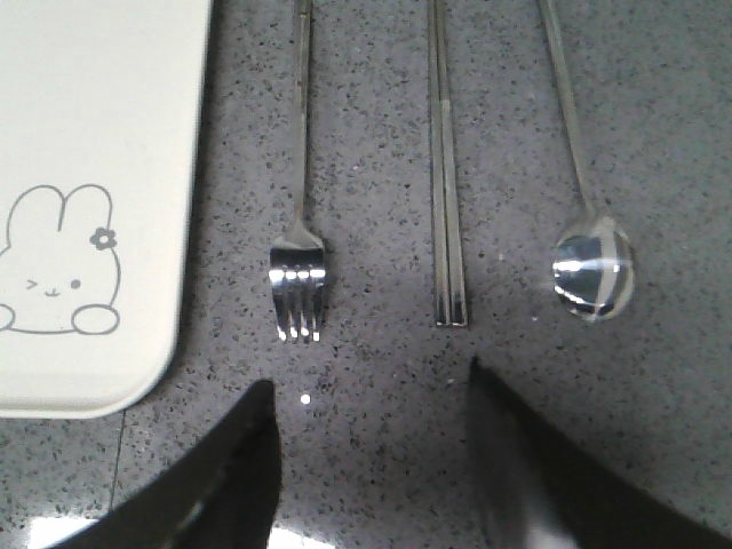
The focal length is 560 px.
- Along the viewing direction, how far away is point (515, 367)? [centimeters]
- 24.7 cm
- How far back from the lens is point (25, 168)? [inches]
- 10.7 in
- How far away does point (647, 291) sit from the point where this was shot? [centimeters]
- 25.7 cm
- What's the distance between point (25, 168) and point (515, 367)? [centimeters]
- 24.7 cm
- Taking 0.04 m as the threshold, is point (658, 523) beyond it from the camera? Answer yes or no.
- yes
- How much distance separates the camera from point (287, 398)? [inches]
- 9.6 in
